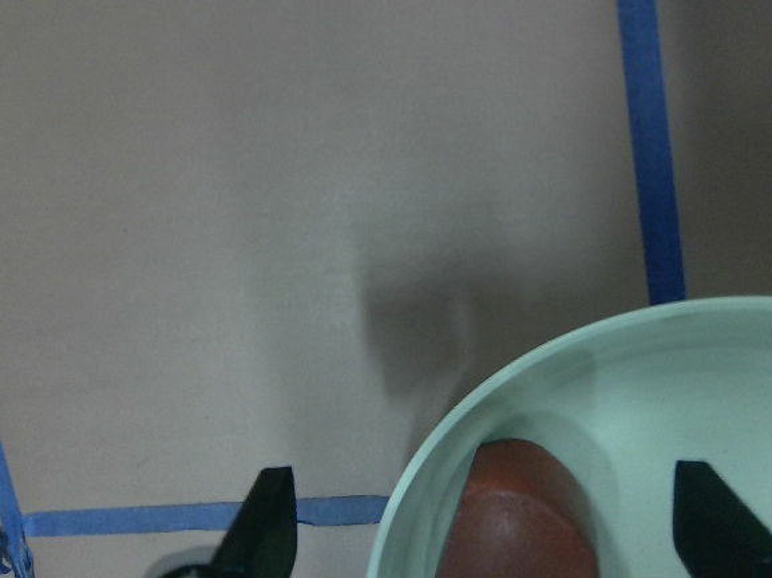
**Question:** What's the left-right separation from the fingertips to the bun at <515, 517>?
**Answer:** Right by 0.3 inches.

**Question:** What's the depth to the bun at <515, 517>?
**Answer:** 5.9 inches.

